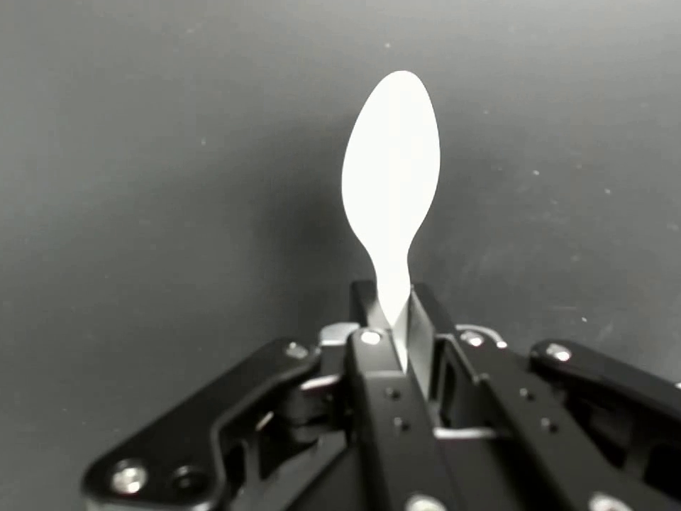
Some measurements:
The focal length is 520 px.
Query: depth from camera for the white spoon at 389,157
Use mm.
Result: 164 millimetres.
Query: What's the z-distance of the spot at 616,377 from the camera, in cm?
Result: 11.6 centimetres.
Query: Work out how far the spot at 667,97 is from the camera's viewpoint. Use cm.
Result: 19.9 centimetres.
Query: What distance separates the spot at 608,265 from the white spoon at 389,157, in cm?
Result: 11.0 centimetres.
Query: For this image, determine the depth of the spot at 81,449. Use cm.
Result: 21.0 centimetres.
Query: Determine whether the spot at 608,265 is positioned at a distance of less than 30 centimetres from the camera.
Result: Yep.
